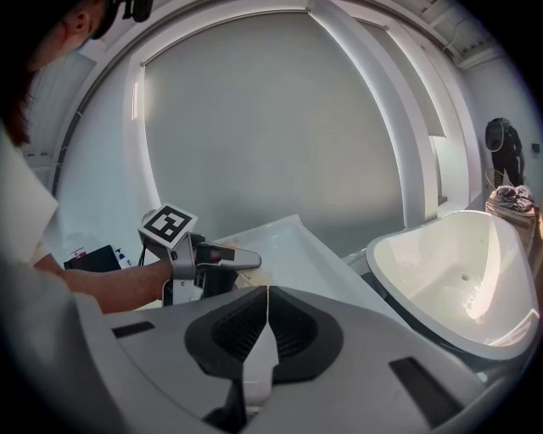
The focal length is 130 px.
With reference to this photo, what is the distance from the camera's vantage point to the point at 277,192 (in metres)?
0.627

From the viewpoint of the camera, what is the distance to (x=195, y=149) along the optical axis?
57.6 centimetres

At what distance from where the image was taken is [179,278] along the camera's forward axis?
0.441 feet

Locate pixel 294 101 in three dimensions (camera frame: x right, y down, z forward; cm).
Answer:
(12.4, -61.5, 52.5)

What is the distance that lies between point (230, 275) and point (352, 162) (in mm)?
757

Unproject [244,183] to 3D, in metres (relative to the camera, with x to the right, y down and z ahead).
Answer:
(-0.130, -0.176, 0.617)

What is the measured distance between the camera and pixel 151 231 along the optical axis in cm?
13.2

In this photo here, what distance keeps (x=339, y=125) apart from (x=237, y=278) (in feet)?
2.682

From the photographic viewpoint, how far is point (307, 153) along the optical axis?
1.923 ft

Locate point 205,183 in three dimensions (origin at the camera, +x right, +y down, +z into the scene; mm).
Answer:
(-340, -186, 615)

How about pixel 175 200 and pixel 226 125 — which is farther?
pixel 175 200

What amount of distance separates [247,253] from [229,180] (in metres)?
0.511

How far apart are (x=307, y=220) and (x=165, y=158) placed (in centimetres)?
88.9

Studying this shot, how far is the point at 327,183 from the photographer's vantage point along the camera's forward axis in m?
0.617

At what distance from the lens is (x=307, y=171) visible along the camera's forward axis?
0.605 meters

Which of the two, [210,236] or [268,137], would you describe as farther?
[210,236]

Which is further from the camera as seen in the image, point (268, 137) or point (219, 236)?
point (219, 236)

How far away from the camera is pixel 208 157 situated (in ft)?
1.926

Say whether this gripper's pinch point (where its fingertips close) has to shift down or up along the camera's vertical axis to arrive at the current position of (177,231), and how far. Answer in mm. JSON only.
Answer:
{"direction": "up", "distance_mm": 36}

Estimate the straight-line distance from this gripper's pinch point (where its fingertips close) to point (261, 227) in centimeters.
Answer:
42.5

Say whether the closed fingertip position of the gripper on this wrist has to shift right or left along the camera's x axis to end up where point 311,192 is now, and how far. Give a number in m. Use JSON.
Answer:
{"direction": "right", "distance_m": 0.214}

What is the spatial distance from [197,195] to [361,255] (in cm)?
101.1

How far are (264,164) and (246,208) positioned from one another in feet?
0.791

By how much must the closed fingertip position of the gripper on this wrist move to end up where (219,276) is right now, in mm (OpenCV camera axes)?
(-74, 38, 77)

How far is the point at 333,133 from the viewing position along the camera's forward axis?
0.561 metres
